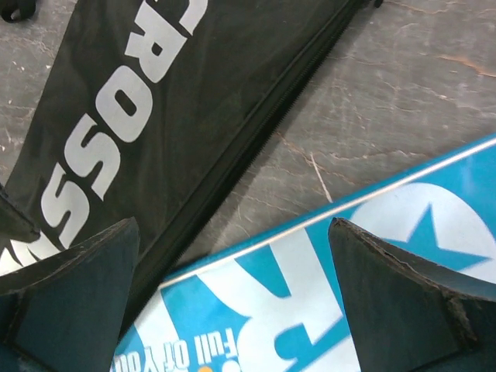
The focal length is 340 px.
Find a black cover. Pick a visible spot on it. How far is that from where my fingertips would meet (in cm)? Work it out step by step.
Where the fingertips would meet: at (233, 224), depth ≈ 15.0 cm
Black cover: at (180, 75), depth ≈ 23.6 cm
Ahead = object depth - fingertip depth = 23.6 - 15.0 = 8.6 cm
Right of the fingertips ≈ -3.9 cm
Down from the fingertips ≈ -9.6 cm
Distance = √(ahead² + right² + down²) = √(8.6² + (-3.9)² + (-9.6)²) = 13.5 cm
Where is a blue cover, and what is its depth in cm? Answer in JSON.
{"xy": [244, 314], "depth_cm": 23.8}
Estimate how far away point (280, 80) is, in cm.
22.9
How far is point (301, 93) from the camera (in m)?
0.258
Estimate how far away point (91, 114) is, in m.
0.249
